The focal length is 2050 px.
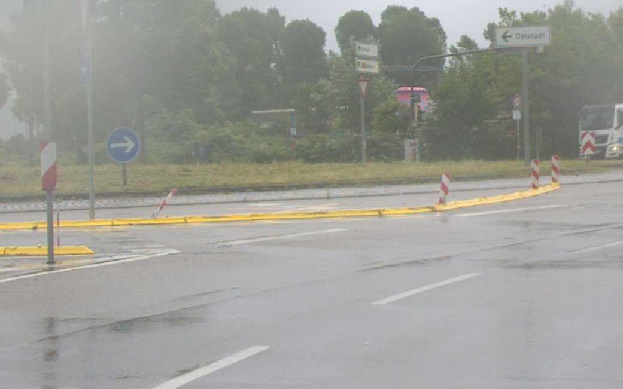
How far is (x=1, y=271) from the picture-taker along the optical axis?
19993 millimetres

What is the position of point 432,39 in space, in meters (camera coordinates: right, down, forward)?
(2.70, -3.43, 45.63)

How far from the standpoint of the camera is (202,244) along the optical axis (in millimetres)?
23200

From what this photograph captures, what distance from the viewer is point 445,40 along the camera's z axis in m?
45.5

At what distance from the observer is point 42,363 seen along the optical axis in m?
20.9

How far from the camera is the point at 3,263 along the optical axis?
2096 cm

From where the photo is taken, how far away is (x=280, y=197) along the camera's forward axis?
3325 centimetres

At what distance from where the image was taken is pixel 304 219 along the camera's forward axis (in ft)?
92.2

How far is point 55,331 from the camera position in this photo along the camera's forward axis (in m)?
21.1

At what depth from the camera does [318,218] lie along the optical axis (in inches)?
1106
